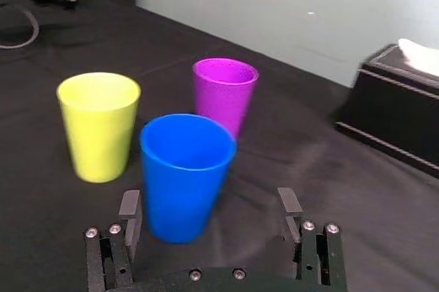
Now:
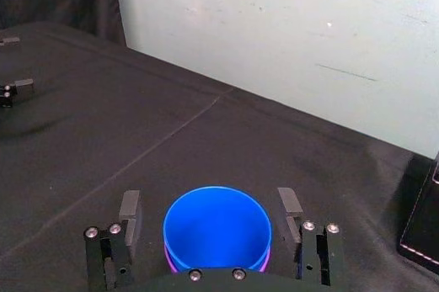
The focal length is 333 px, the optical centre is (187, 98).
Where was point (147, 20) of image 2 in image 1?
[158, 0]
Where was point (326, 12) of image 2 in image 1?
[310, 2]
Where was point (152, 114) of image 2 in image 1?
[168, 47]
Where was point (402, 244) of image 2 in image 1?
[336, 122]
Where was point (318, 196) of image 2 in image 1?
[287, 100]
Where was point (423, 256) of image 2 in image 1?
[349, 127]
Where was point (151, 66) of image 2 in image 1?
[165, 22]
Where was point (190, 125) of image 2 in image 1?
[197, 57]
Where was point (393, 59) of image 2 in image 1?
[357, 44]
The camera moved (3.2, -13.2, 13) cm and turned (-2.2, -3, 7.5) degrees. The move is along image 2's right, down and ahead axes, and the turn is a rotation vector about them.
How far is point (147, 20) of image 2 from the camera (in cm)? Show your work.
Match in image 1: (158, 0)
Lens distortion: small
Corrected for the turn = (158, 0) rotated by (2.2, 3, -7.5) degrees = (162, -10)
Shift in y = -10 - 20 = -30 px
Pixels from centre = -10 - 98 = -108 px
Depth = (focal length * move down - pixels from centre * move ahead) / shift = (333 * (-13.2) - (-108) * 13) / (-30) = (-4395.6 - (-1404)) / (-30) = -2991.6 / (-30) = 99.7 cm
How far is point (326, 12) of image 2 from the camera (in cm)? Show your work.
Match in image 1: (310, 2)
Lens distortion: small
Corrected for the turn = (310, 2) rotated by (2.2, 3, -7.5) degrees = (317, -31)
Shift in y = -31 - 12 = -43 px
Pixels from centre = -31 - 98 = -129 px
Depth = (focal length * move down - pixels from centre * move ahead) / shift = (333 * (-13.2) - (-129) * 13) / (-43) = (-4395.6 - (-1677)) / (-43) = -2718.6 / (-43) = 63.2 cm
